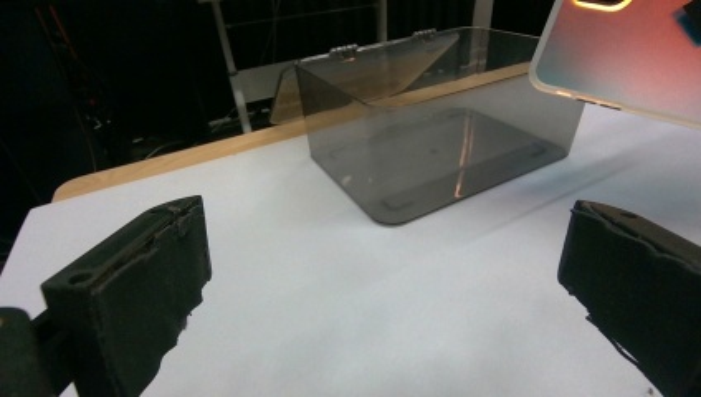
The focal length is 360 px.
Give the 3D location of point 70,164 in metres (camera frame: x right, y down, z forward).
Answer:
(-0.926, -0.114, 1.176)

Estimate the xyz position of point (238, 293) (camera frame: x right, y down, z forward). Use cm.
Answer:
(-7.5, 6.3, 24.0)

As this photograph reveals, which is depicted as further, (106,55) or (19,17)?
(106,55)

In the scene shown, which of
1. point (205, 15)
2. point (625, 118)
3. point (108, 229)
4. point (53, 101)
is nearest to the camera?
point (108, 229)

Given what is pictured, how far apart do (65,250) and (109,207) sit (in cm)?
6.0

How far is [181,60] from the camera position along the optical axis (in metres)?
1.45

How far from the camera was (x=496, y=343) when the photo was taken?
0.20 meters

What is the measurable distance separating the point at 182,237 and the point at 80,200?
1.178 ft

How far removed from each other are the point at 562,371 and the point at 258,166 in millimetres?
316

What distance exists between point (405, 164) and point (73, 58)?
74.93 inches

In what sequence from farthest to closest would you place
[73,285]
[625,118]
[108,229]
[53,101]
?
[53,101] > [625,118] > [108,229] > [73,285]

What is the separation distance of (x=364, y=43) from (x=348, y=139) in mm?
1828

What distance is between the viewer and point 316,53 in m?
1.87

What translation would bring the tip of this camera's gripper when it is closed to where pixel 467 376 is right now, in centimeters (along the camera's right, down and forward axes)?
(5.0, 8.4, 7.0)

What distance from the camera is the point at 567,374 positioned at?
0.18 metres

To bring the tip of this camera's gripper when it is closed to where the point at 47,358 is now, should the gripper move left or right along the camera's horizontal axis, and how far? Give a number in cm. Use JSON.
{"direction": "left", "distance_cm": 5.4}

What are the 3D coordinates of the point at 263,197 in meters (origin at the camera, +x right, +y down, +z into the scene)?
(-0.081, -0.001, 0.335)

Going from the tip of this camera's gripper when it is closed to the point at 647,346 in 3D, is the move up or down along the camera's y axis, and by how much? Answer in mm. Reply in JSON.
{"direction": "down", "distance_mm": 18}

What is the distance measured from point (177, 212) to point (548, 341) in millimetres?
201

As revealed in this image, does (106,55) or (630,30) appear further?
(106,55)

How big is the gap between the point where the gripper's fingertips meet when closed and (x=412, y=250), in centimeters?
15.6

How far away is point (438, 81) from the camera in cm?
44.1

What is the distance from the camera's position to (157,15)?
1.37 metres

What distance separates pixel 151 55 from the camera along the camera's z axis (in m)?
1.47

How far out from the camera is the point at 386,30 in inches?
73.63

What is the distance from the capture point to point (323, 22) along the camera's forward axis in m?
1.80

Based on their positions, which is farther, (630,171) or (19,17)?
(19,17)
